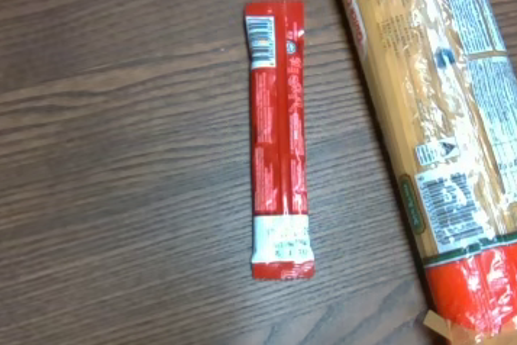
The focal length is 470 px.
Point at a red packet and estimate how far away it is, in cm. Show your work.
Pixel: (284, 257)
Edges: (253, 140), (305, 139)
Size in the image = √((305 - 253)² + (140 - 139)²) = 52 px
Physical size ≈ 2.8 cm
Distance from the camera = focal length · physical size / size in the image = 470 · 2.8 / 52 = 25.3 cm
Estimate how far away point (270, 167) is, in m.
0.254
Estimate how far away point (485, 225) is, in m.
0.245
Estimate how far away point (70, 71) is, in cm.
25.1
